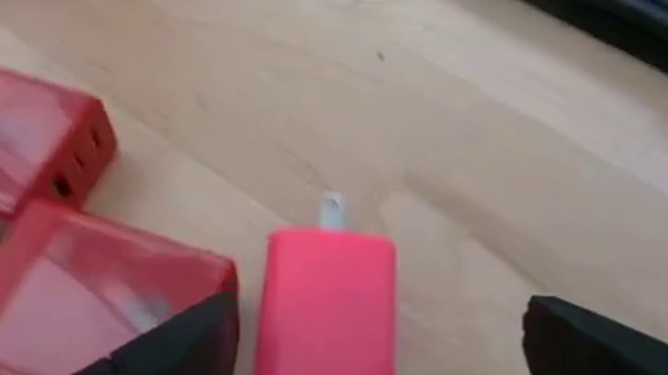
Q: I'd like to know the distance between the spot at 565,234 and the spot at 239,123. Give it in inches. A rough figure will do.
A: approx. 5 in
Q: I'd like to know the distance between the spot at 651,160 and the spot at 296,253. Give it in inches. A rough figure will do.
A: approx. 6 in
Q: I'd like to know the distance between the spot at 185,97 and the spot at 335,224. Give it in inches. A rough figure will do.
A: approx. 3 in
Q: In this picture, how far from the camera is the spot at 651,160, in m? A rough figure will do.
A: approx. 0.19 m
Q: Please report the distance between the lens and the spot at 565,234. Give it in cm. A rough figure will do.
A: approx. 17 cm
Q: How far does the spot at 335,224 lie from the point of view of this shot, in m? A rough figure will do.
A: approx. 0.17 m
